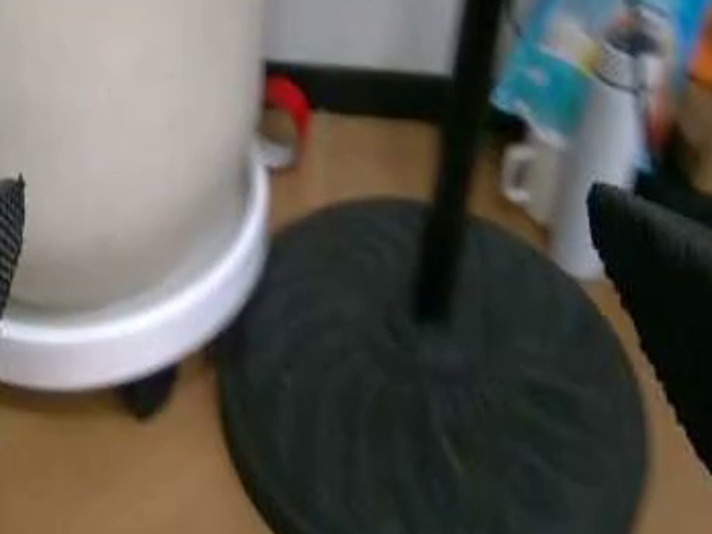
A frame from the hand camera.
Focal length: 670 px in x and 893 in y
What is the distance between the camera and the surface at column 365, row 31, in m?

Relative to the camera, the surface at column 365, row 31 sits at a depth of 1.010 m.

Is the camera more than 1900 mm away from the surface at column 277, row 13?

no

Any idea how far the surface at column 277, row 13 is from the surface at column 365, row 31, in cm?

The distance of the surface at column 277, row 13 from the surface at column 365, row 31 is about 13.7 cm.

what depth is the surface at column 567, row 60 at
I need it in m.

Seen from the camera, the surface at column 567, row 60 lies at a depth of 0.875 m.

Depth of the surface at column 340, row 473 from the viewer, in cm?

The z-distance from the camera to the surface at column 340, row 473 is 59.7 cm.

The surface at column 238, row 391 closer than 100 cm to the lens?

yes

